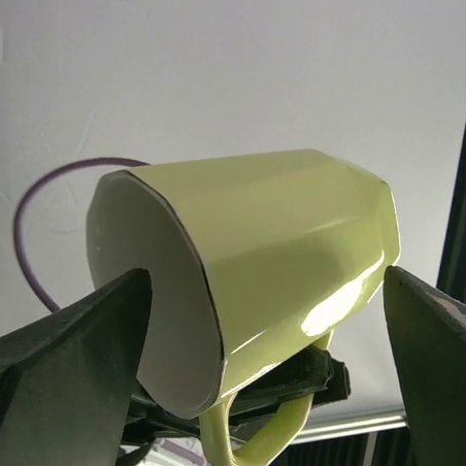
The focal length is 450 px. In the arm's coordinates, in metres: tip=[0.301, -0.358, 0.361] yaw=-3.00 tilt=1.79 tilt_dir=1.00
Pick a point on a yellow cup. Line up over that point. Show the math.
Yellow cup: at (261, 234)
Going straight down, the gripper lands at: (264, 275)
Gap right in the image ≈ 0.012 m
Gap up in the image ≈ -0.015 m, ignoring height (the point only appears above the landing spot because of the viewpoint)
Image right, in the arm's axes = (cos(yaw), sin(yaw)) = (cos(-3.00), sin(-3.00)) = (-0.990, -0.141)
Image up, in the arm's axes = (-sin(yaw), cos(yaw)) = (0.141, -0.990)
Move = gap right × image right + gap up × image up = 0.012 × (-0.990, -0.141) + (-0.015) × (0.141, -0.990) = (-0.014, 0.013) m
Target = tip + move = (0.301, -0.358) + (-0.014, 0.013) = (0.287, -0.345) m
Length of the move = √((-0.014)² + 0.013²) = 0.019 m
Already lined up (within 0.02 m)? 0.019 < 0.02, so yes
